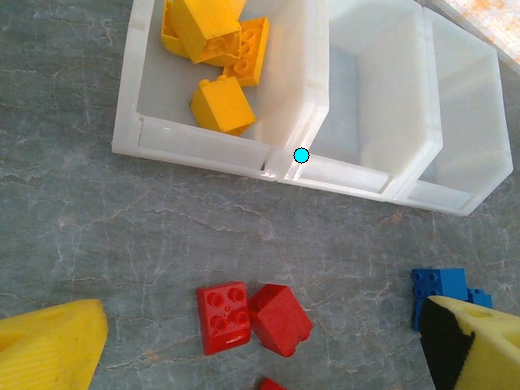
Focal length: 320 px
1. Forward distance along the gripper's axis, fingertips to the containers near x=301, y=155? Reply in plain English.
6.3 inches.
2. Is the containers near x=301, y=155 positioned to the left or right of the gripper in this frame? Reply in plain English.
Looks like right.
